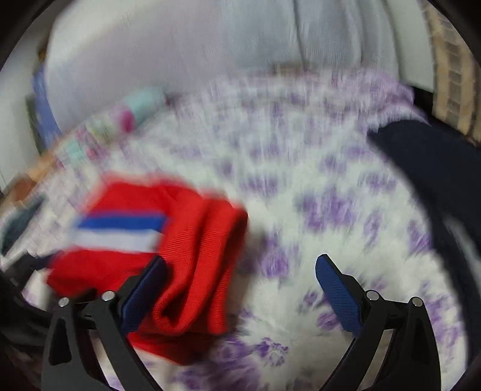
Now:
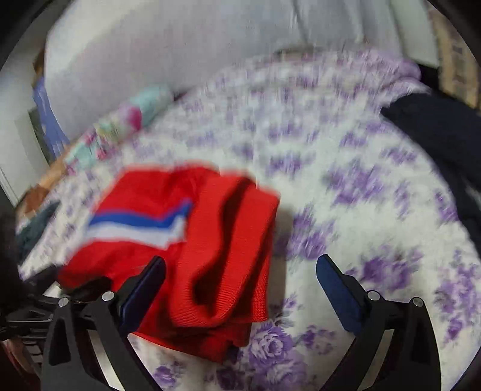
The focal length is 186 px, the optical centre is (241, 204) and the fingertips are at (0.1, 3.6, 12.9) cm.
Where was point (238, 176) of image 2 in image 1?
[215, 193]
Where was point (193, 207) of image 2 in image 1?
[171, 223]
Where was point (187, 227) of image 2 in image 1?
[164, 241]
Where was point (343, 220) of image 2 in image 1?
[309, 244]
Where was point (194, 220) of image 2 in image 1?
[172, 235]
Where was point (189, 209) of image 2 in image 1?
[168, 224]
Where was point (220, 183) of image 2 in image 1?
[199, 201]
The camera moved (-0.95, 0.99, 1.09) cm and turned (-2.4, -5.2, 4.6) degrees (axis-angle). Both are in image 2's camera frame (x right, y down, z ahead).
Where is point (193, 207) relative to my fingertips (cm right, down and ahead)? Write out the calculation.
Same point in image 1: (171, 223)
Lens distortion: small
Corrected for the turn = (171, 223) rotated by (2.4, 5.2, -4.6) degrees = (191, 219)
Shift in y = 219 - 207 = 12 px
Pixels from centre = 219 - 204 = 15 px
Depth = (focal length · move down - pixels from centre · move ahead) / shift = (186 · 0.99 - 15 · 1.09) / 12 = (184.14 - 16.35) / 12 = 167.79 / 12 = 14.0 cm
Right of the camera ≈ -3.8 cm
Down from the camera ≈ 0.2 cm
From the fingertips = (right, down, depth) - fingertips = (-3.8, 0.2, 14.0) - (0.1, 3.6, 12.9) = (-3.9, -3.4, 1.1) cm
If I closed now, would that point be between the fingertips? no
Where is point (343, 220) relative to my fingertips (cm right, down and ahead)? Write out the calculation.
Same point in image 1: (309, 244)
Lens distortion: too large to triangulate
Estimated depth ≈ 13.5 cm
Right of the camera ≈ 8.3 cm
Down from the camera ≈ 1.3 cm
From the fingertips = (right, down, depth) - fingertips = (8.3, 1.3, 13.5) - (0.1, 3.6, 12.9) = (8.2, -2.3, 0.6) cm
If I closed now, would that point be between the fingertips? no
